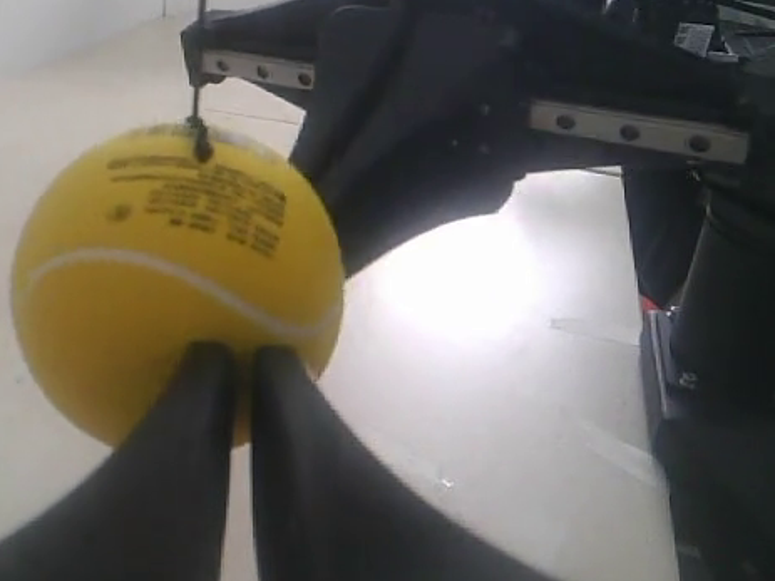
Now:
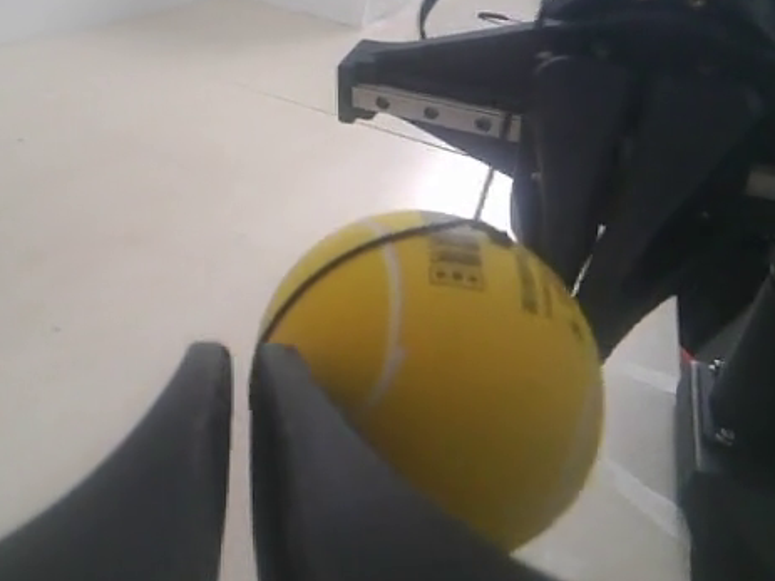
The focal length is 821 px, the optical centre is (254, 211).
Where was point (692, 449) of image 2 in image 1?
[658, 398]
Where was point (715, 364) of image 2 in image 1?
[671, 310]
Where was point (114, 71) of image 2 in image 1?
[60, 106]
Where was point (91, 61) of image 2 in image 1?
[35, 100]
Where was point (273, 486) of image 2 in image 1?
on the gripper
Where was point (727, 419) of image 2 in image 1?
[688, 363]
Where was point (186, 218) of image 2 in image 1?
hidden
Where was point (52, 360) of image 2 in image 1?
[22, 403]
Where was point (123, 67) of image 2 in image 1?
[68, 102]
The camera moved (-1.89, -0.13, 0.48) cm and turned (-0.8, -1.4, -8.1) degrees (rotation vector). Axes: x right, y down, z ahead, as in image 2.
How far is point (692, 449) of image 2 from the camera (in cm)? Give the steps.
Same point in image 1: (658, 398)
Lens distortion: small
Without the rotation = (658, 398) rotated by (0.8, 1.4, 8.1) degrees = (652, 445)
Shift in x = 652 - 692 = -40 px
Pixels from centre = 652 - 254 = 398 px
Depth = (focal length * move right - pixels from centre * move ahead) / shift = (821 * (-1.89) - 398 * 0.48) / (-40) = (-1551.69 - 191.04) / (-40) = -1742.73 / (-40) = 43.6 cm
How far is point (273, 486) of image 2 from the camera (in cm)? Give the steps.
Same point in image 1: it moves with the camera, so can't triangulate
Depth by eye ≈ 8.4 cm
